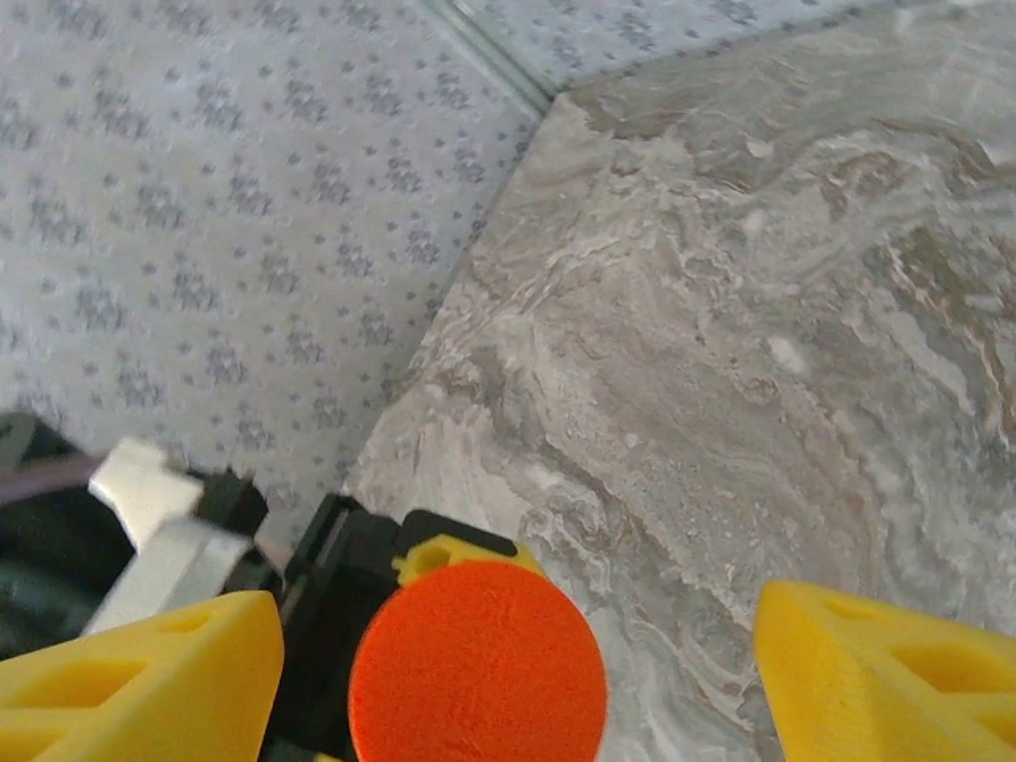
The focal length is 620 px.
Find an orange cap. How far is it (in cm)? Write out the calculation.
Position in the image: (478, 667)
Edge pixels: (354, 661), (600, 661)
Size in the image = 600 - 354 = 246 px
True size ≈ 4.9 cm
Distance = focal length * true size / size in the image = 620 * 4.9 / 246 = 12.3 cm
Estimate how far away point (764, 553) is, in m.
0.325
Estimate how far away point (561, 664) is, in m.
0.123
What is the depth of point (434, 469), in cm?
58.8
